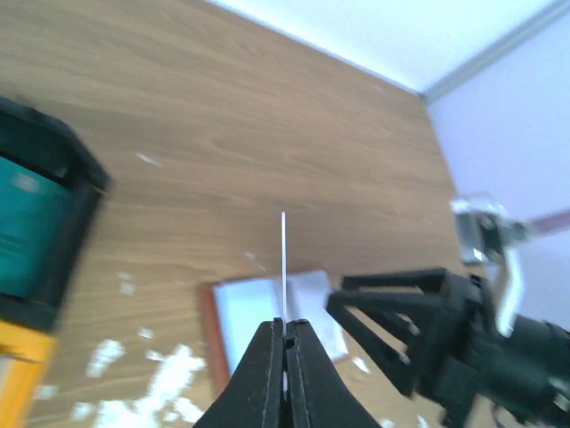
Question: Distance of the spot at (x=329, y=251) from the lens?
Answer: About 43.7 centimetres

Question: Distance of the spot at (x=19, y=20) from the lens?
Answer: About 30.6 centimetres

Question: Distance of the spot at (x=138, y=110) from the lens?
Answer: About 34.6 centimetres

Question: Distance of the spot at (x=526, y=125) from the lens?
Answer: About 67.5 centimetres

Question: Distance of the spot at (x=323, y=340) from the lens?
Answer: About 37.0 centimetres

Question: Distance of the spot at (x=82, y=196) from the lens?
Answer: About 24.7 centimetres

